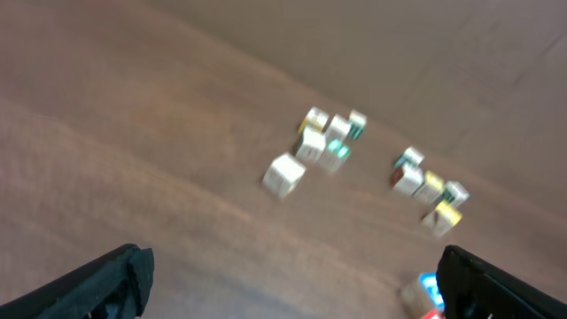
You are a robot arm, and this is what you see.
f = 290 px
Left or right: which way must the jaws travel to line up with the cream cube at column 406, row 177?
right
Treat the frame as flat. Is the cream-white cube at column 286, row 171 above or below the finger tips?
above
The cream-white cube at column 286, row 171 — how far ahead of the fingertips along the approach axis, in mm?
roughly 196 mm
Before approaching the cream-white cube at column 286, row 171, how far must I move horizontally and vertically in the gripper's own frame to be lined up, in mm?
right 2 mm, down 72 mm
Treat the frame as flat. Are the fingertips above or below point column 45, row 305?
above
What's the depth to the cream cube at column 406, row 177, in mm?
roughly 414 mm
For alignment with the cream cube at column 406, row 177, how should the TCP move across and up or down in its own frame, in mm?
right 176 mm, down 133 mm
